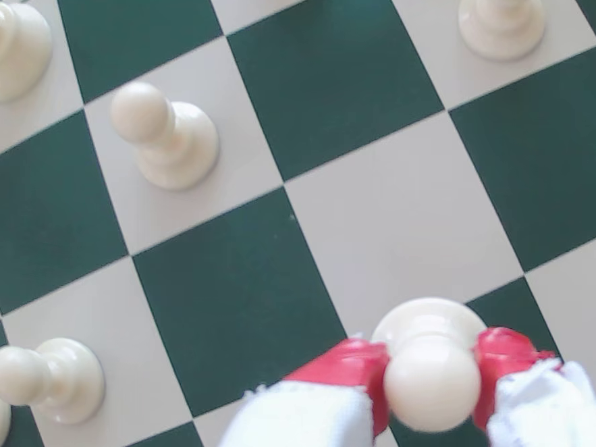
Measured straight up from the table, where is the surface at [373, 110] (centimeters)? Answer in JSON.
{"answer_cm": 0.0}
